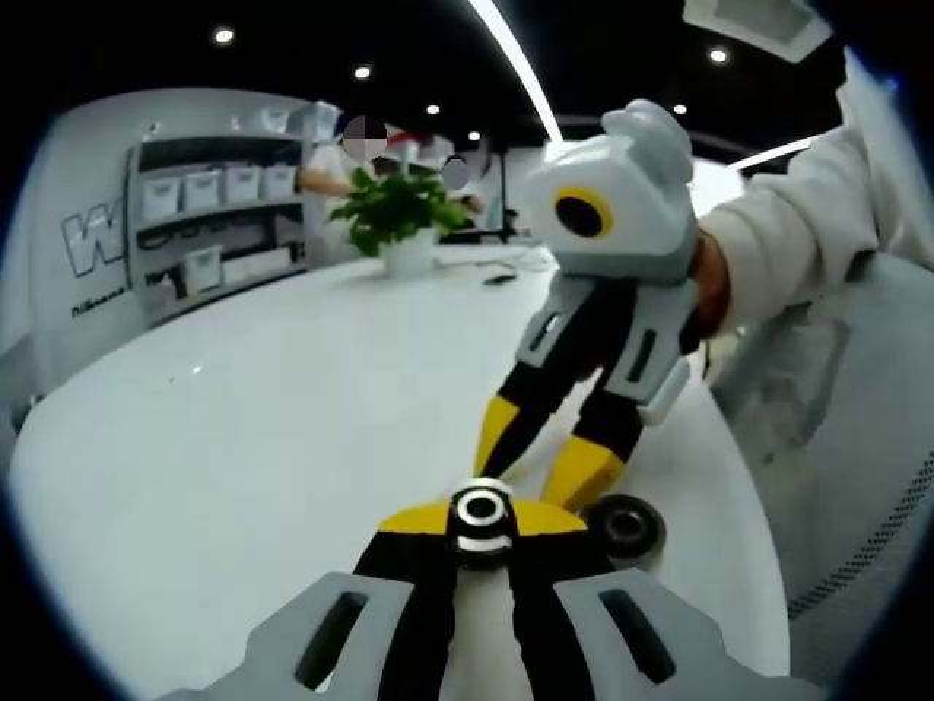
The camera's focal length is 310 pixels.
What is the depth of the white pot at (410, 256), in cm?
82.3
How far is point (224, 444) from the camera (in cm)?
17.2
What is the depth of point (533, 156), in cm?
448.8
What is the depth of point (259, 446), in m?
0.177
